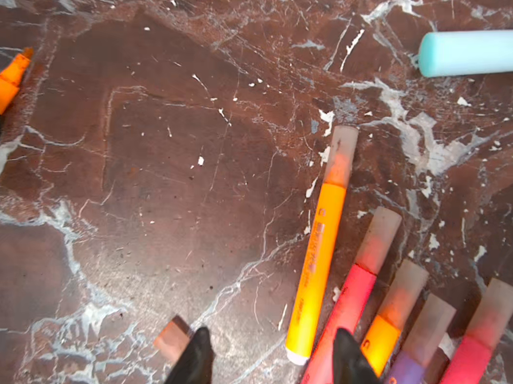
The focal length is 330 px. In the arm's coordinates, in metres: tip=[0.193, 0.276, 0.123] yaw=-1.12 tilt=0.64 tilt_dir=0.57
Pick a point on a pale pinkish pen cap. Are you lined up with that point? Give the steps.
Pale pinkish pen cap: pixel (500, 299)
Going straight down, the gripper lands at: (280, 272)
Offset right in the image ≈ 0.125 m
Offset up in the image ≈ -0.012 m
Image right, in the arm's axes = (cos(yaw), sin(yaw)) = (cos(-1.12), sin(-1.12)) = (0.436, -0.900)
Image up, in the arm's axes = (-sin(yaw), cos(yaw)) = (0.900, 0.436)
Move = offset right × image right + offset up × image up = 0.125 × (0.436, -0.900) + (-0.012) × (0.900, 0.436) = (0.044, -0.118) m
New position = tip + move = (0.193, 0.276) + (0.044, -0.118) = (0.237, 0.158) m
Distance to move = √(0.044² + (-0.118)²) = 0.126 m
Lined up (within 0.02 m)? 0.126 ≥ 0.02, so no
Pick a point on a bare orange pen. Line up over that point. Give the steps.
Bare orange pen: pixel (1, 89)
Going straight down, the gripper lands at: (280, 272)
Offset right in the image ≈ -0.186 m
Offset up in the image ≈ 0.113 m
Image right, in the arm's axes = (cos(yaw), sin(yaw)) = (cos(-1.12), sin(-1.12)) = (0.436, -0.900)
Image up, in the arm's axes = (-sin(yaw), cos(yaw)) = (0.900, 0.436)
Move = offset right × image right + offset up × image up = -0.186 × (0.436, -0.900) + 0.113 × (0.900, 0.436) = (0.021, 0.217) m
New position = tip + move = (0.193, 0.276) + (0.021, 0.217) = (0.214, 0.493) m
Distance to move = √(0.021² + 0.217²) = 0.218 m
Already lined up (within 0.02 m)? 0.218 ≥ 0.02, so no
